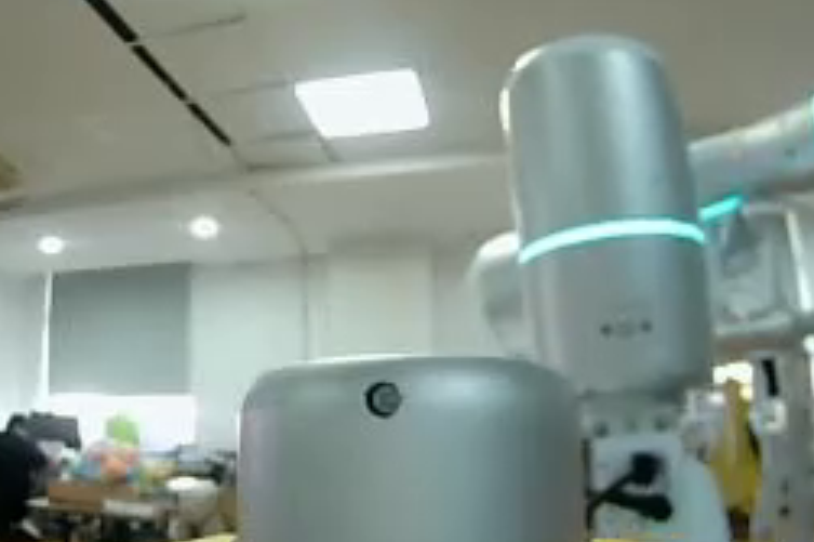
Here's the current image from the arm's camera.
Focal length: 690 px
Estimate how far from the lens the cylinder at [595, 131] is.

32.9 centimeters.

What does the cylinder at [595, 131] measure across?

9.0 centimeters.

